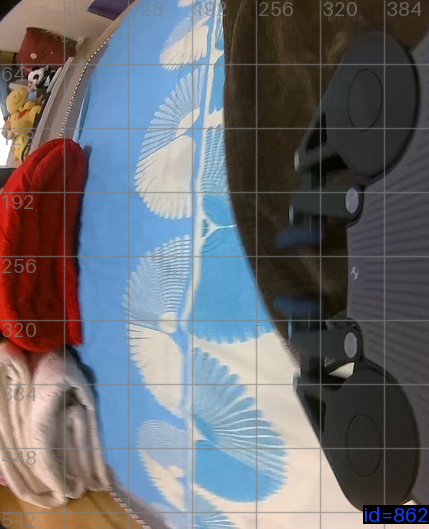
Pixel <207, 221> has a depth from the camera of 30.6 centimeters.
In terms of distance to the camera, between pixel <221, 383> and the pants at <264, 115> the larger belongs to pixel <221, 383>.
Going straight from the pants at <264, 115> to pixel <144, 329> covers 36.4 centimeters.
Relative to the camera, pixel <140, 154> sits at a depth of 41.8 centimeters.
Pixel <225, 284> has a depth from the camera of 28.5 centimeters.
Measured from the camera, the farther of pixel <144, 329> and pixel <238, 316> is pixel <144, 329>.
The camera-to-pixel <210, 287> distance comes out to 29.9 centimeters.
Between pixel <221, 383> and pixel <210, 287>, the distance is 12.5 centimeters.
